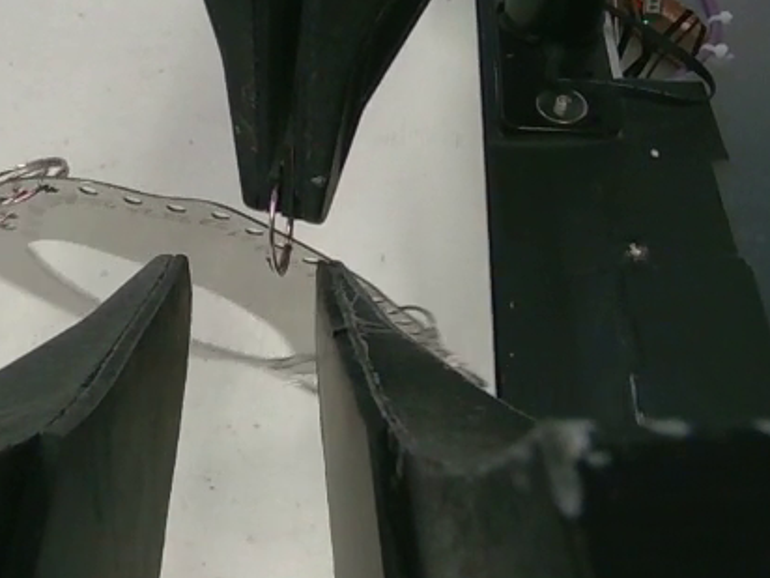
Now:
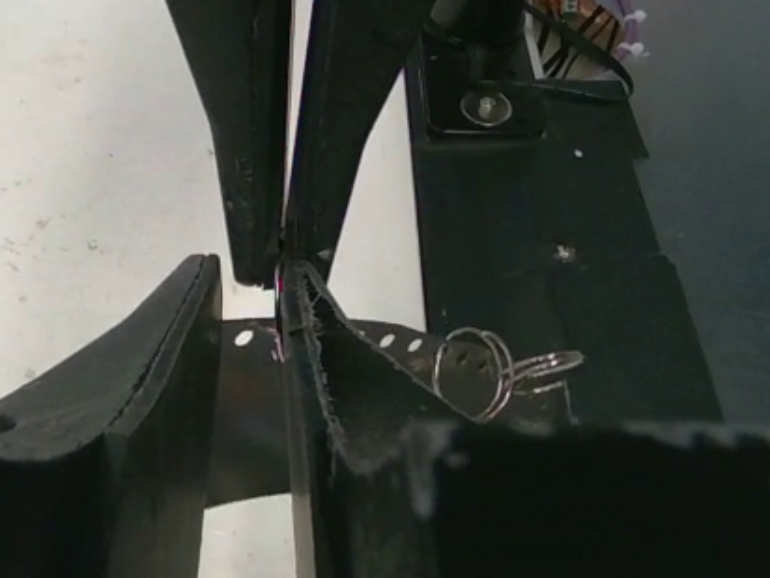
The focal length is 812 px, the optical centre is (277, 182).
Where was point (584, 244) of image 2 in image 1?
[657, 243]
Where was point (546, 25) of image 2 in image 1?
[629, 27]
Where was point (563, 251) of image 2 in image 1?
[635, 249]
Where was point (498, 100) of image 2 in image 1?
[573, 97]
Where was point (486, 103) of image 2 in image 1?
[562, 101]
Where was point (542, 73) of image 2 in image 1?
[622, 73]
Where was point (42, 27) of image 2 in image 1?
[129, 19]
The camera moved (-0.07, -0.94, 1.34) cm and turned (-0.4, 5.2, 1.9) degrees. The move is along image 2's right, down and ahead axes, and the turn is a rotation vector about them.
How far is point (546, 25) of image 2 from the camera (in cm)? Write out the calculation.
Match in image 1: (629, 27)
Lens distortion: small
Without the rotation = (629, 27) rotated by (0.4, -5.2, -1.9) degrees = (540, 16)
Disparity in y = 16 − 25 = -9 px, too small to triangulate
Depth by eye ≈ 54.6 cm
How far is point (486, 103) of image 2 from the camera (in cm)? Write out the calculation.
Match in image 1: (562, 101)
Lens distortion: small
Without the rotation = (562, 101) rotated by (0.4, -5.2, -1.9) degrees = (479, 90)
Disparity in y = 90 − 103 = -13 px
Pixels from centre = 90 − 182 = -92 px
Depth = (focal length × move down − pixels from centre × move ahead) / disparity = (812 × (-0.94) − (-92) × 1.34) / (-13) = (-763.28 − (-123.28)) / (-13) = -640 / (-13) = 49.2 cm
